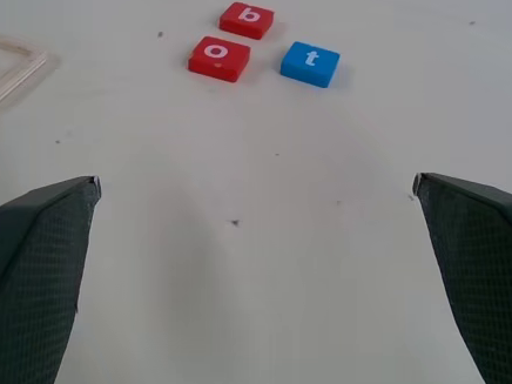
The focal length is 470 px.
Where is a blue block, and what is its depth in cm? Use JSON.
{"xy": [309, 64], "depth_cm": 28.1}
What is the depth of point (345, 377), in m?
0.146
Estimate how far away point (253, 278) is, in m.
0.176
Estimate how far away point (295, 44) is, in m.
0.298
